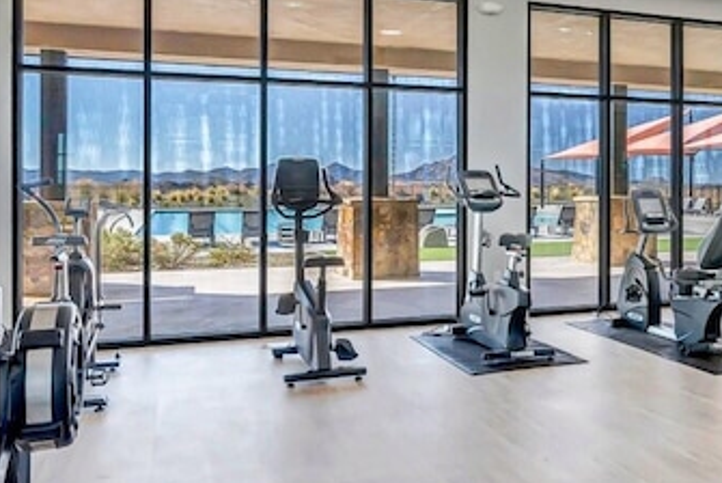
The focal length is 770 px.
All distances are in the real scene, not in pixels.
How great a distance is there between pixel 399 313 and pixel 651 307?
259cm

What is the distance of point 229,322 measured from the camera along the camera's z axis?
300 inches

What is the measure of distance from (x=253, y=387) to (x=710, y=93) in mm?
6394

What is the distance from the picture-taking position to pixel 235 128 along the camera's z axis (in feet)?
24.0

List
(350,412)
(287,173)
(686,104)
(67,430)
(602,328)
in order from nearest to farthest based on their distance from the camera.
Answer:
(67,430), (350,412), (287,173), (602,328), (686,104)

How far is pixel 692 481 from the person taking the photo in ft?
11.2

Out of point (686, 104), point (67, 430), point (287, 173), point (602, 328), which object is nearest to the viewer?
point (67, 430)

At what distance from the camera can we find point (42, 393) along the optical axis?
2.20 metres

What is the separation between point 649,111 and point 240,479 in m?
6.56

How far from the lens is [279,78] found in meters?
7.30

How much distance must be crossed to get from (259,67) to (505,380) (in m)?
3.73

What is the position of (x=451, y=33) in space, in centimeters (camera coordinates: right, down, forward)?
(95, -216, 782)

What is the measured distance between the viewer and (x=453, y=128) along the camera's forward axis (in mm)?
7829

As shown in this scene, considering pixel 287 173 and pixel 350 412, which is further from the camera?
pixel 287 173

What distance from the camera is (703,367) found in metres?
5.53

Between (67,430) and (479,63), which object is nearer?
(67,430)

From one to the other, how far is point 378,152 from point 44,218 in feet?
9.89

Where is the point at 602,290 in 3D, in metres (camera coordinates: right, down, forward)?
(2.73, 0.55, 8.38)

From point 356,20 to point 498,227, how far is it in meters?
2.51

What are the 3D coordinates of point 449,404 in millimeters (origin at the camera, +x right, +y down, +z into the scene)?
(574, 1036, 4893)

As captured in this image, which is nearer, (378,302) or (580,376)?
(580,376)

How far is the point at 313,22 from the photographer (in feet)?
24.8

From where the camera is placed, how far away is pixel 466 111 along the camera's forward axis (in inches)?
304
